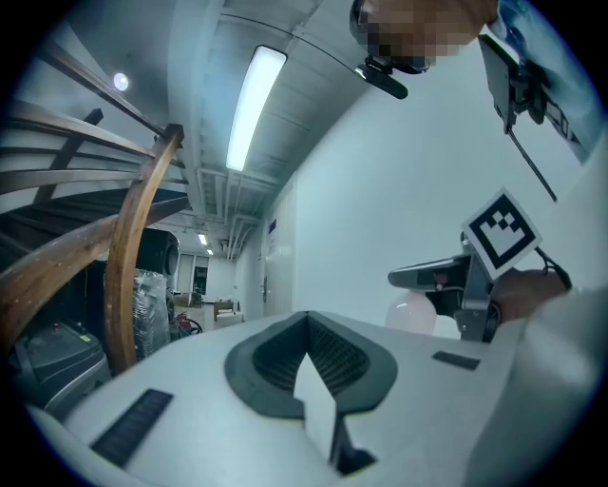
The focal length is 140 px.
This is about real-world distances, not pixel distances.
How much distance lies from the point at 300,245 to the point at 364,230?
1.813 ft

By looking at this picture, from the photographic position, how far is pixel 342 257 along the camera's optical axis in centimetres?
67.2

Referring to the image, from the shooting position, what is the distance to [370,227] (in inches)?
21.69

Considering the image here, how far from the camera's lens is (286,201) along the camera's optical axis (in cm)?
144.9

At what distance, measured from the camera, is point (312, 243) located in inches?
36.24

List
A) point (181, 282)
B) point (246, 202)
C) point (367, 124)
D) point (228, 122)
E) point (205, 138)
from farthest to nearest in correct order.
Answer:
1. point (181, 282)
2. point (246, 202)
3. point (205, 138)
4. point (228, 122)
5. point (367, 124)

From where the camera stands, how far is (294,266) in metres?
1.073

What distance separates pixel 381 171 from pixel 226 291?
4.361 meters

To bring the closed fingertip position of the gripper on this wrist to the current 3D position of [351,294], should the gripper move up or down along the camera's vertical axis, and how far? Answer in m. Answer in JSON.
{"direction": "down", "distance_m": 0.171}

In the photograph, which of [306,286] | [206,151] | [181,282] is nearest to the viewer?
[306,286]

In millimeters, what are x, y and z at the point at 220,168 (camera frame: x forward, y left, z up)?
(1658, 1129, 1005)

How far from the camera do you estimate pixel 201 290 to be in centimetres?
352.2

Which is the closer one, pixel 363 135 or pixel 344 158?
pixel 363 135

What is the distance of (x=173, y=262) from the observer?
5.740ft

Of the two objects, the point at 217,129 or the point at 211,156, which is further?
the point at 211,156

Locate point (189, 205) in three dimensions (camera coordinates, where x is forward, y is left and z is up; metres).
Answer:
(2.101, 2.029, 0.655)

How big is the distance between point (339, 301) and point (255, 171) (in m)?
1.599

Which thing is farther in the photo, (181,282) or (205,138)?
(181,282)

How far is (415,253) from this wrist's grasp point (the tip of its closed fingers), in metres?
0.439

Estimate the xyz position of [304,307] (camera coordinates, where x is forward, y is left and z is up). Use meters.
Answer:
(0.884, -0.001, -0.421)

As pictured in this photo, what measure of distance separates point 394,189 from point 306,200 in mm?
689

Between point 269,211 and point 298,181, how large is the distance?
86.6cm

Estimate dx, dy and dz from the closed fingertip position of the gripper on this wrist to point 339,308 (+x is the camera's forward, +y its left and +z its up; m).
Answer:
(0.523, -0.159, -0.258)

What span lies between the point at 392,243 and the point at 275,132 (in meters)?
1.498

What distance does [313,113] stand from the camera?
105.0 centimetres

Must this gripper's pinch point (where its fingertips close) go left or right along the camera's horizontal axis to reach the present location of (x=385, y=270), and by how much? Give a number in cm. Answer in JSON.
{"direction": "right", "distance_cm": 28.3}

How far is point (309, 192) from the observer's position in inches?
41.01
